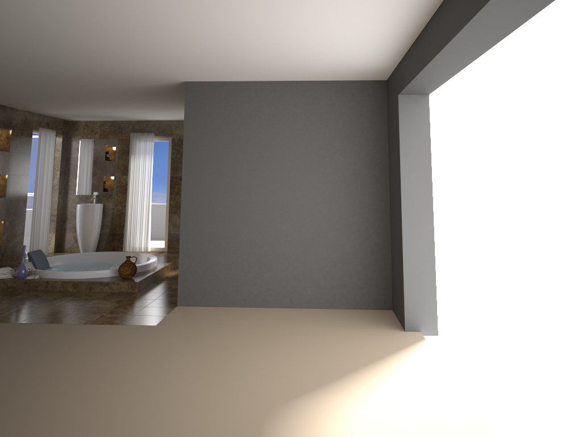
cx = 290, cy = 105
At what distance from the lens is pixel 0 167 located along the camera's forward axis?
24.8ft

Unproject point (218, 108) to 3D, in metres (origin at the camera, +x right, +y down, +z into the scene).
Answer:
(-0.84, 0.03, 5.67)

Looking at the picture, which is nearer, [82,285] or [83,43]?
[83,43]

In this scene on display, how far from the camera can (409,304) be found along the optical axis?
4.54 metres

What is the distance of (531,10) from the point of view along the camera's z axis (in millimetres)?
2416

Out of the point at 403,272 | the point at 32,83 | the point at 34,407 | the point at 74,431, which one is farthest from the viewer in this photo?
the point at 32,83

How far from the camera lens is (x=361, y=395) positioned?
3175 millimetres

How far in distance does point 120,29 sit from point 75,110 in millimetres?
5084

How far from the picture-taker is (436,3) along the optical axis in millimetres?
3164

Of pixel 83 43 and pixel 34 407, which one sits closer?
pixel 34 407

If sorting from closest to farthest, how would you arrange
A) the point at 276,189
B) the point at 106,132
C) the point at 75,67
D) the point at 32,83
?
the point at 75,67, the point at 276,189, the point at 32,83, the point at 106,132

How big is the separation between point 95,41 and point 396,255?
348cm

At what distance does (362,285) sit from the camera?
530cm

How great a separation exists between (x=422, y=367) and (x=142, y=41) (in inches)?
131

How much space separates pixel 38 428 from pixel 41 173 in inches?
261

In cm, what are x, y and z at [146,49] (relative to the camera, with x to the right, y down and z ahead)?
(-127, -49, 432)

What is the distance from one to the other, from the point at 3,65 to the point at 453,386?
4890 mm

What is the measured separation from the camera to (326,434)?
268 centimetres

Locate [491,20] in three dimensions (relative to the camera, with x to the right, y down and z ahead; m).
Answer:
(1.05, -0.44, 2.57)

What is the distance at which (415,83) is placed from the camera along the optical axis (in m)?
4.25

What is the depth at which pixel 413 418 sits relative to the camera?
287 centimetres

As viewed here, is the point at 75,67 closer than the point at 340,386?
No

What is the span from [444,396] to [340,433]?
86cm
